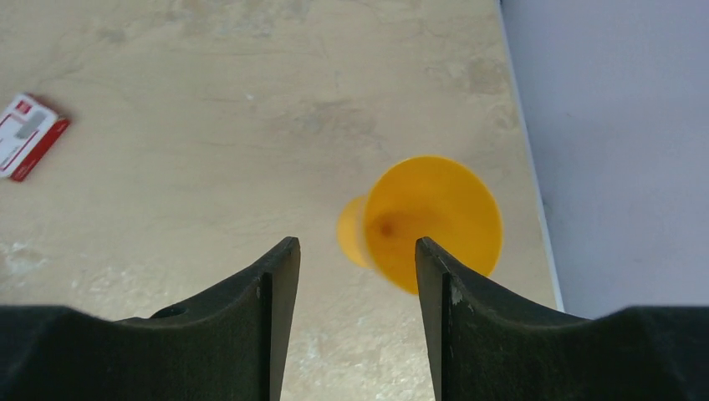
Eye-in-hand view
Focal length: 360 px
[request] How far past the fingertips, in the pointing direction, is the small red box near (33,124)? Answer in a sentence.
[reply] That'd be 6.5 inches.
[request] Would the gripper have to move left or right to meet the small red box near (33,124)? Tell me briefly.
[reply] Left, I think.
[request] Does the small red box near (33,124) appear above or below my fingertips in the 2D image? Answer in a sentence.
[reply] In the 2D image, the small red box near (33,124) is above the fingertips.
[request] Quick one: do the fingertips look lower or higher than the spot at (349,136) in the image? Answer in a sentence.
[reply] In the image, the fingertips appear lower than the spot at (349,136).
